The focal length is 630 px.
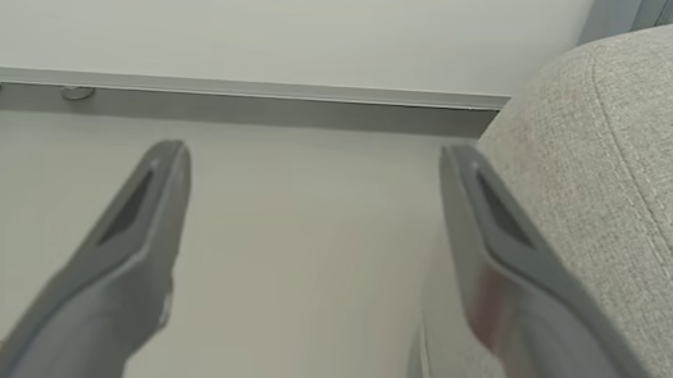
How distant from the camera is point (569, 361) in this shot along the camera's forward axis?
0.073m

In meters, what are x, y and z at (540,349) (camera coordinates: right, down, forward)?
(0.023, 0.018, 0.076)

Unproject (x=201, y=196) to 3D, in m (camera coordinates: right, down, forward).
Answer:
(-0.137, 0.008, 0.637)

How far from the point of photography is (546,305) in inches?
3.10

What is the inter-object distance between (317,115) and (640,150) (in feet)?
1.640

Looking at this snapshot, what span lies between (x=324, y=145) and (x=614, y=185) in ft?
1.508

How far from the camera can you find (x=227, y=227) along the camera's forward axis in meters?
0.614

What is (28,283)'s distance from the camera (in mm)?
556

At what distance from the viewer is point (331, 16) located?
0.581 m

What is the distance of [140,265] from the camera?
84mm

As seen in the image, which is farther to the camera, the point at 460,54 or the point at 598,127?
the point at 460,54

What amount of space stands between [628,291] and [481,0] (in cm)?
40.0

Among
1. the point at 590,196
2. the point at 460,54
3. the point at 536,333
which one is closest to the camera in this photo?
the point at 536,333

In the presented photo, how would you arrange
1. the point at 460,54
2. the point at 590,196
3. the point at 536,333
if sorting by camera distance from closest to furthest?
the point at 536,333 < the point at 590,196 < the point at 460,54

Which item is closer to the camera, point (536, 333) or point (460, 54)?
point (536, 333)

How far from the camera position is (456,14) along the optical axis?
58.0 centimetres

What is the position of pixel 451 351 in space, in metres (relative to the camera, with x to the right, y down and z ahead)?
(0.060, 0.084, 0.345)

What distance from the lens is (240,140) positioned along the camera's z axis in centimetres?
69.0

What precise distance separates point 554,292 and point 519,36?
0.564 meters

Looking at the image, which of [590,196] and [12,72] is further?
[12,72]

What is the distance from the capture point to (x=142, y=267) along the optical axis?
0.084m

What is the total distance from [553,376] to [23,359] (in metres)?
0.058

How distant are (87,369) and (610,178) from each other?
228 mm
